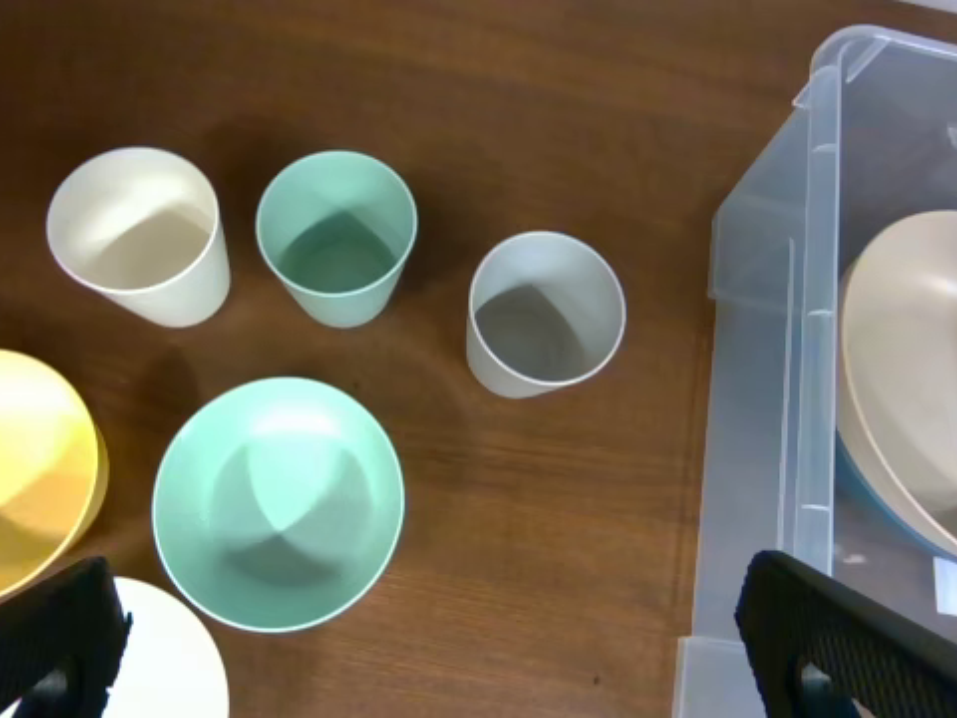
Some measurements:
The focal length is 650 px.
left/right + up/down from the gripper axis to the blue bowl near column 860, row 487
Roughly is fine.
9in to the right / 5in down
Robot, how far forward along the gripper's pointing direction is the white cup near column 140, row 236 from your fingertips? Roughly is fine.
11in
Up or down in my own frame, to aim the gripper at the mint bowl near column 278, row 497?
down
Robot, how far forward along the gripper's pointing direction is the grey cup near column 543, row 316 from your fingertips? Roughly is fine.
11in
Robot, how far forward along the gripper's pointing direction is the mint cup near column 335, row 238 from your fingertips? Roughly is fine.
12in
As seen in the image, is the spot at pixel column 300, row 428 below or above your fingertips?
above
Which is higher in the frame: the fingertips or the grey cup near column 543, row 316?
the grey cup near column 543, row 316
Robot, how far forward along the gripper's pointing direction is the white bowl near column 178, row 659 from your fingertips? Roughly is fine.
6in
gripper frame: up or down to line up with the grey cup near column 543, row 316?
down
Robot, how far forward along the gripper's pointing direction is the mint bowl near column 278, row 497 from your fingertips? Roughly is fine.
8in
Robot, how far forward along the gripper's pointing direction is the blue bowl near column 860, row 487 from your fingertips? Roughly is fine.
8in
